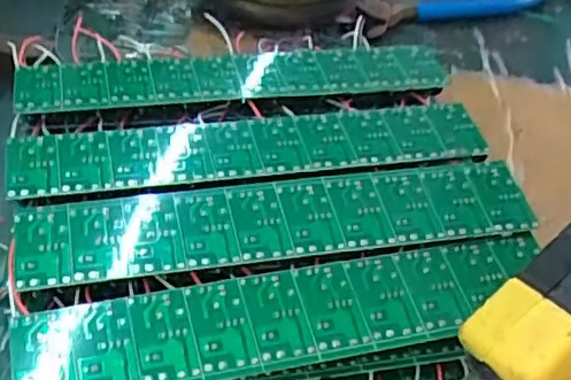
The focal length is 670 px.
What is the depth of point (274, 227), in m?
0.260
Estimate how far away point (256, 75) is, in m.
0.314
